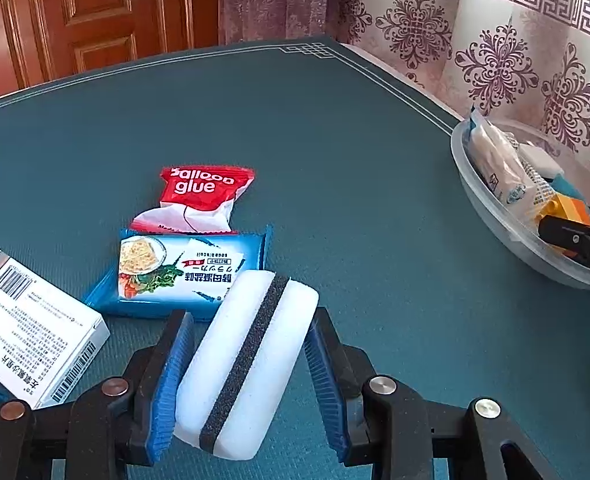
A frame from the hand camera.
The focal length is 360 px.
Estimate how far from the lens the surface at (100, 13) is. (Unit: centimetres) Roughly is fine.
71 centimetres
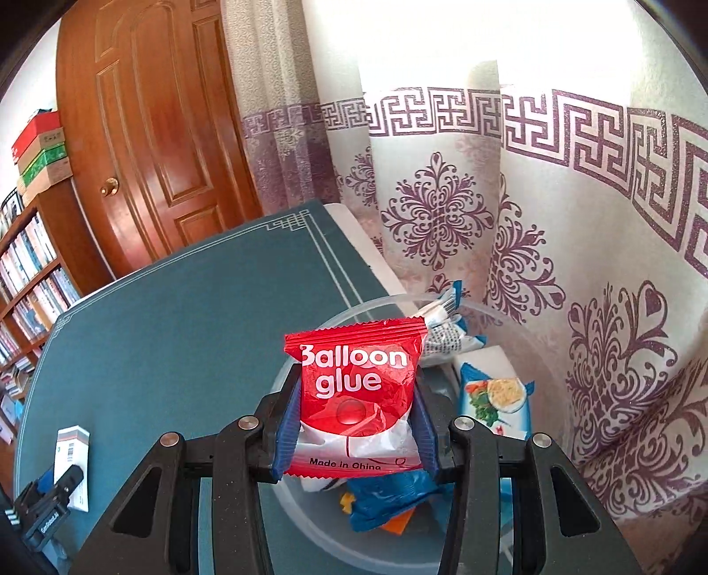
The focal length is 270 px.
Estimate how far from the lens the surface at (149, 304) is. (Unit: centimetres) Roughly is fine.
36 centimetres
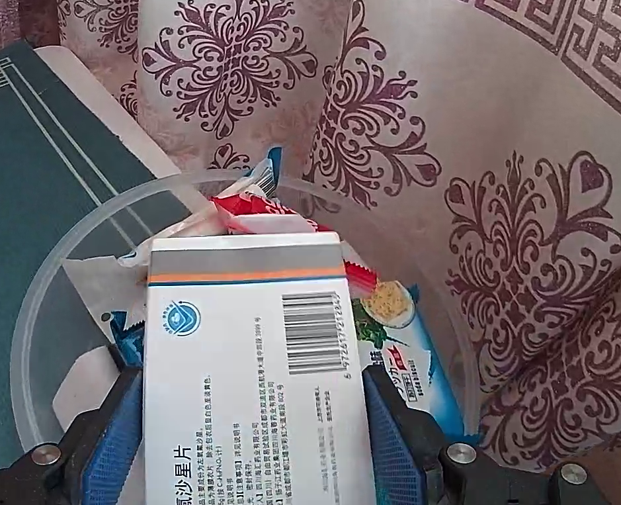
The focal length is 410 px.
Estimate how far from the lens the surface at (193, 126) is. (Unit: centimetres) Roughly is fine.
29 centimetres
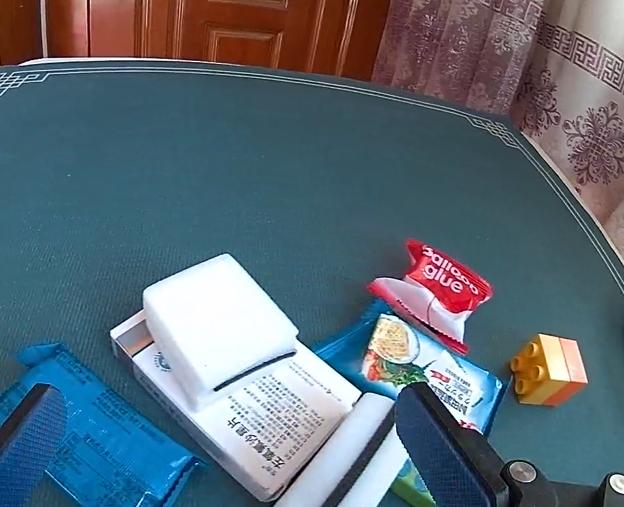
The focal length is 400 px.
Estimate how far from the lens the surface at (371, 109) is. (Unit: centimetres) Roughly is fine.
45 centimetres
